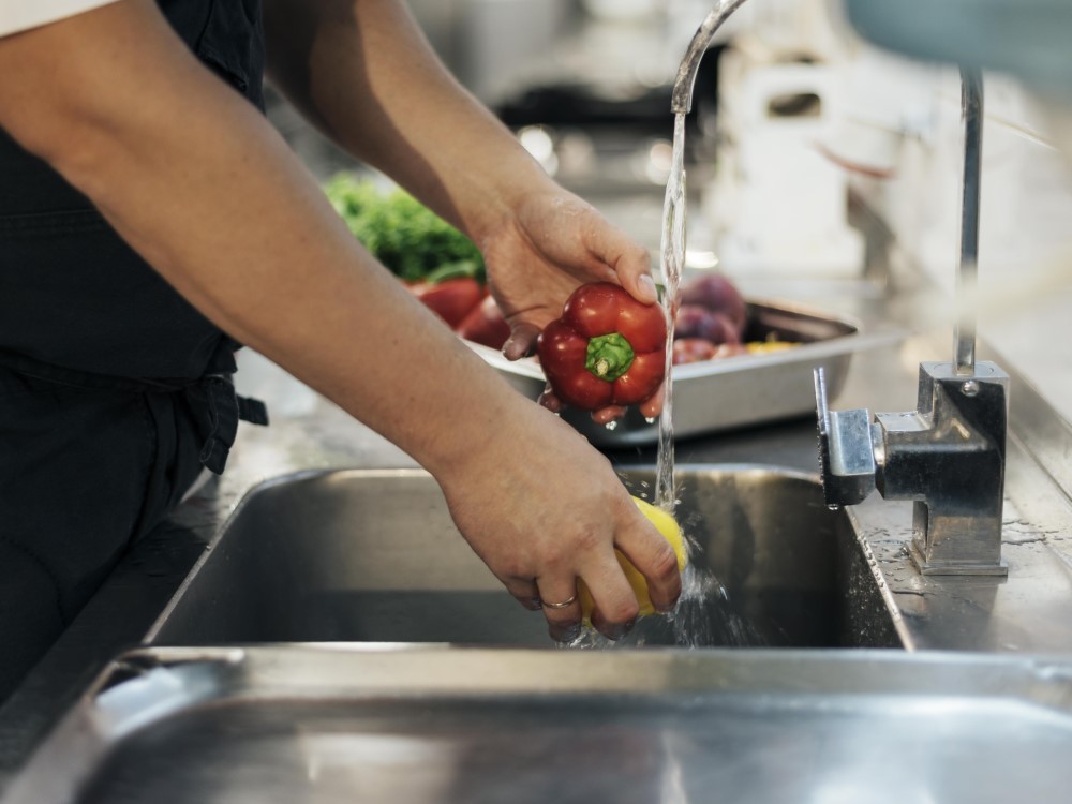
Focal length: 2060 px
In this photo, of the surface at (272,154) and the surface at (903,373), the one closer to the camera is the surface at (272,154).
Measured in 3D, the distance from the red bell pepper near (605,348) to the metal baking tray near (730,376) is 13 cm.
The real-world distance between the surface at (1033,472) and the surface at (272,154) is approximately 59 cm.
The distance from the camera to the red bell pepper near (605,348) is 133 cm.
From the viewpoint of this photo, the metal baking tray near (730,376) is 143 cm away.
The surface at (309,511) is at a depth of 134 cm.
